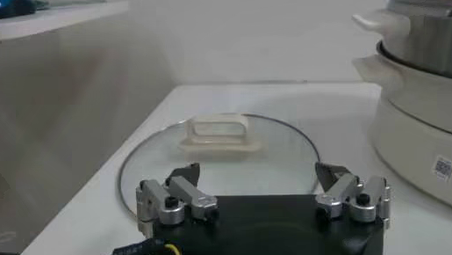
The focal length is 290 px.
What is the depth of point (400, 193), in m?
0.34
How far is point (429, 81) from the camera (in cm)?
28.4
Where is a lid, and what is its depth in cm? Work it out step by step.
Position in the image: (267, 166)
Edge pixels: (120, 171), (314, 147)
Size in pixels = √((314 − 120)² + (171 − 147)²) = 195 px
Real size ≈ 28.4 cm
Depth = focal length × real size ÷ size in pixels = 290 × 28.4 ÷ 195 = 42.2 cm
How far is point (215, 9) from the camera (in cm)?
65.0
